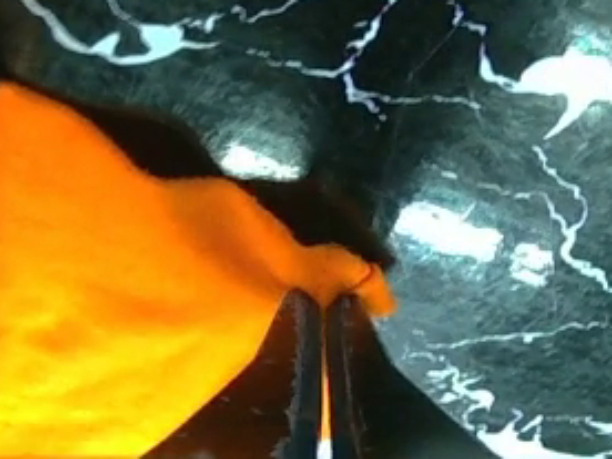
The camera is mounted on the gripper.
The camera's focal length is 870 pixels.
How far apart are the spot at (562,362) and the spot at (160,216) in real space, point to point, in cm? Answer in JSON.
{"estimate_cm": 7.8}

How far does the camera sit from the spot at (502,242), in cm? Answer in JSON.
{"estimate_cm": 14.0}

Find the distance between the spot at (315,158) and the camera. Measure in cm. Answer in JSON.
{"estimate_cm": 13.2}

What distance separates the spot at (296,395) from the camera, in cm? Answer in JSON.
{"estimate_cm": 10.0}

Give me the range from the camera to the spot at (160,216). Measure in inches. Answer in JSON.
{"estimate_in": 5.4}

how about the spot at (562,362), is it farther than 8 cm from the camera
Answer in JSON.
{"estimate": true}

